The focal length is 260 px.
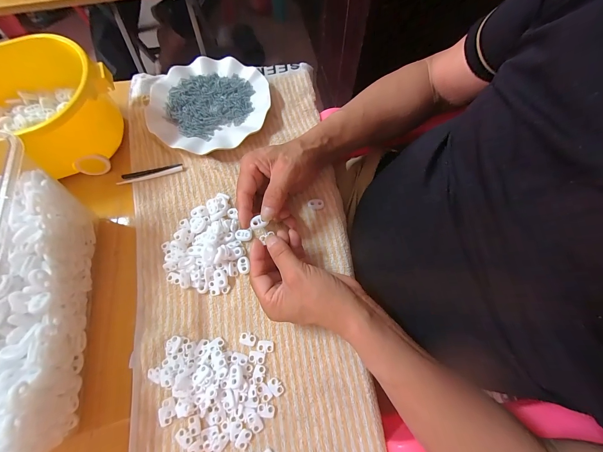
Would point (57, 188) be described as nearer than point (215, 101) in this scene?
Yes

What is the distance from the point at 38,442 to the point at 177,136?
36.2 cm

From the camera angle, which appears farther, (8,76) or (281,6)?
(281,6)

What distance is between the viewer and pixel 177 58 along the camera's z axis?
3.814ft

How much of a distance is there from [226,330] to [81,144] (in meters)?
0.30

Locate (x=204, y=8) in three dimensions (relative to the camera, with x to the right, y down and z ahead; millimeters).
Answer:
(-436, -975, 1173)

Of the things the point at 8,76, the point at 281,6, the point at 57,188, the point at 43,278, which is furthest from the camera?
the point at 281,6

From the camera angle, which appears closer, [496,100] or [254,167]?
[496,100]

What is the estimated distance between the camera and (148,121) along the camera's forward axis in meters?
0.39

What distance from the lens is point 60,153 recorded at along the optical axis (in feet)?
1.08

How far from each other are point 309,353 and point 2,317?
0.30 m

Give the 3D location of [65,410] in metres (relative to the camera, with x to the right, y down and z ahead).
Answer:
(-0.228, 0.178, 0.253)

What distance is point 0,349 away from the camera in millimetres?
246

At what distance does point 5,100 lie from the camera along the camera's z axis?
0.38m

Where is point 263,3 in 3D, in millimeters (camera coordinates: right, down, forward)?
(-181, -1070, 1262)

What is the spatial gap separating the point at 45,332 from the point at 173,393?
133 mm

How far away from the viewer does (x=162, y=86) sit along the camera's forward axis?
0.42m

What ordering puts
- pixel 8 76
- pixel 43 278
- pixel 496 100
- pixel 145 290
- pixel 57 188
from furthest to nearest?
pixel 8 76, pixel 145 290, pixel 57 188, pixel 43 278, pixel 496 100

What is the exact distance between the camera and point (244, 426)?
275 millimetres

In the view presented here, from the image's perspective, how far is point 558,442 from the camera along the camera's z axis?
9.52 inches

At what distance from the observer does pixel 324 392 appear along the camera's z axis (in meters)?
0.29

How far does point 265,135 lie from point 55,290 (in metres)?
0.31

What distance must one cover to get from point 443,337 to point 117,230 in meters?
0.44
